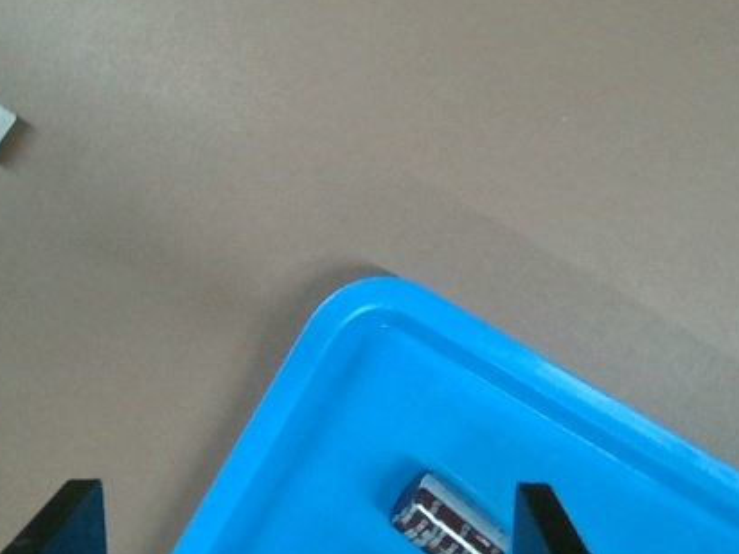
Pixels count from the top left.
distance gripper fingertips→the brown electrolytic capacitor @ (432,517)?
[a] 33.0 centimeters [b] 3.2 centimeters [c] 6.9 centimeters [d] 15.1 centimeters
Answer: d
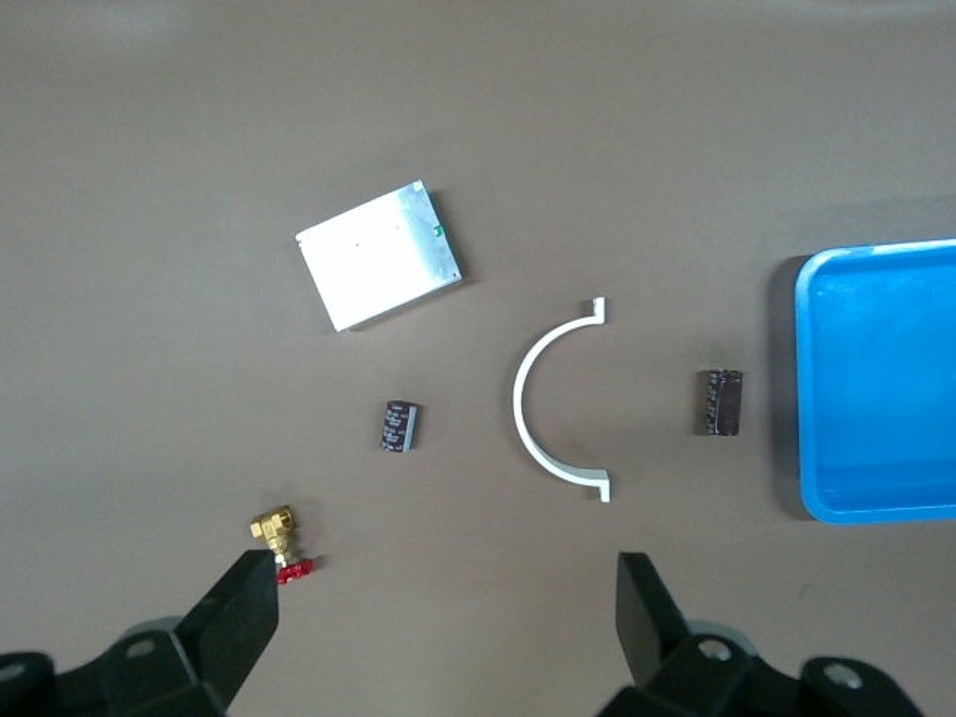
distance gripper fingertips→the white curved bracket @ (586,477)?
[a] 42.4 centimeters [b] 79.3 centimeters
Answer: a
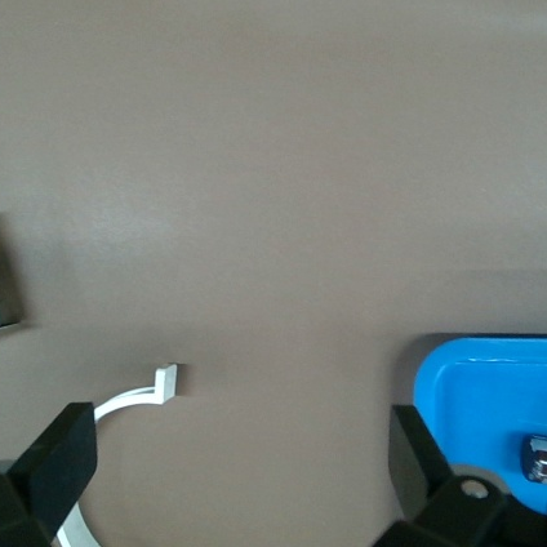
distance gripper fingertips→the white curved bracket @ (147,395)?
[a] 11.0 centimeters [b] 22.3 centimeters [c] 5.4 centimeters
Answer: b
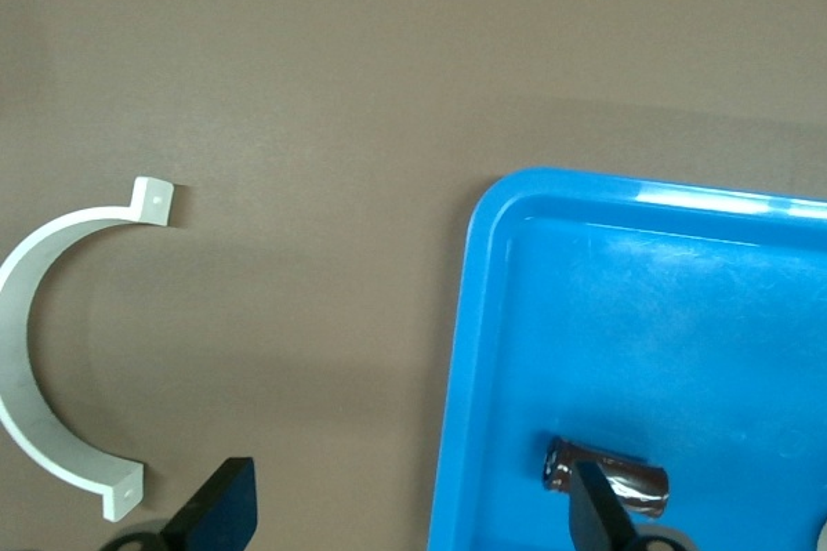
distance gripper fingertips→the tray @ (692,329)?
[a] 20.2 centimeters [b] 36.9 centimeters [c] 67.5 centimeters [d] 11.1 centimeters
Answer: a
